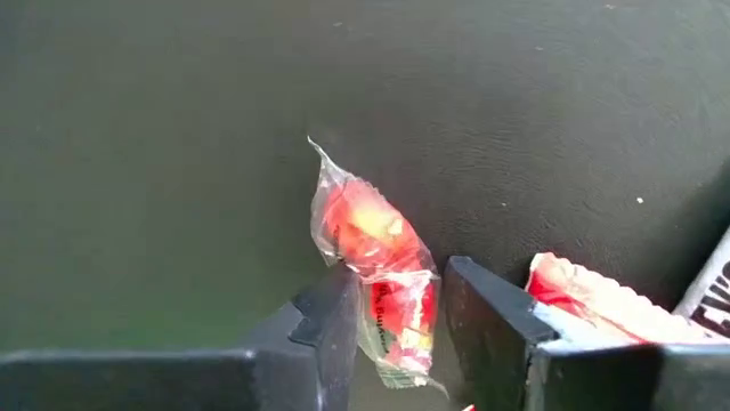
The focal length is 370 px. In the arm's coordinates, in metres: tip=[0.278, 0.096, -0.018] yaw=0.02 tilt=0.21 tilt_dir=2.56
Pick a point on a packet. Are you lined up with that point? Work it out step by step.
Packet: at (363, 234)
Where the gripper would land: (408, 268)
Error right in the picture: about -0.011 m
Error up in the picture: about 0.015 m
Picture right, in the arm's axes = (cos(yaw), sin(yaw)) = (cos(0.02), sin(0.02)) = (1.000, 0.020)
Picture up, in the arm's axes = (-sin(yaw), cos(yaw)) = (-0.020, 1.000)
Move = error right * picture right + error up * picture up = -0.011 * (1.000, 0.020) + 0.015 * (-0.020, 1.000) = (-0.011, 0.015) m
Target = tip + move = (0.278, 0.096) + (-0.011, 0.015) = (0.267, 0.111) m
Length of the move = sqrt((-0.011)^2 + 0.015^2) = 0.019 m
Lined up (within 0.02 m)? 0.019 < 0.02, so yes
